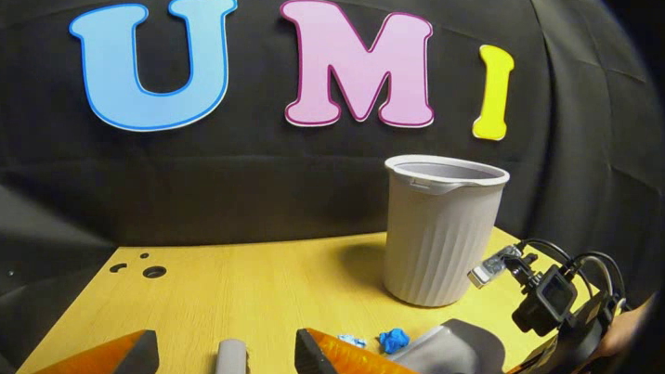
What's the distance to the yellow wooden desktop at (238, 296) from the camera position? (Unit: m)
0.461

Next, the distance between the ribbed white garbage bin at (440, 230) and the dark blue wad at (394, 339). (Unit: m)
0.186

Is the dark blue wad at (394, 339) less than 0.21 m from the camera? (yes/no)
no

